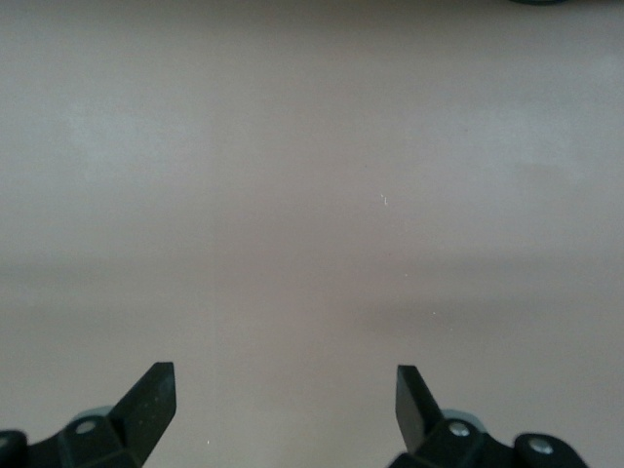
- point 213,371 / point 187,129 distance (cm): 38
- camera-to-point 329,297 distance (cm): 60
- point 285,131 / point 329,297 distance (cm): 26
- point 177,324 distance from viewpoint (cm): 59
